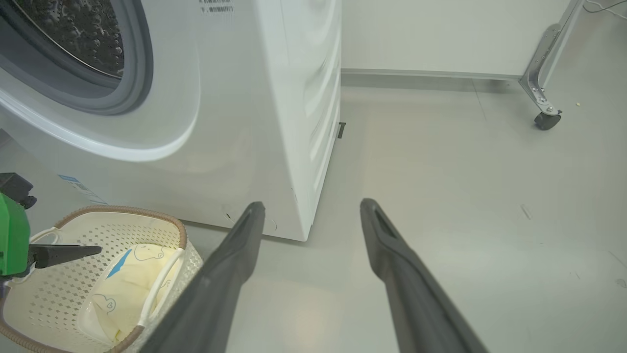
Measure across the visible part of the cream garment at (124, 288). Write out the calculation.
Real size: about 16.1 cm
Edges: (103, 330), (148, 244)
Apparent size = sqrt((148 - 103)^2 + (330 - 244)^2) = 97 px
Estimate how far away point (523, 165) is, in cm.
58.9
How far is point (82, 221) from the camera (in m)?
0.445
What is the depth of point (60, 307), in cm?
41.3
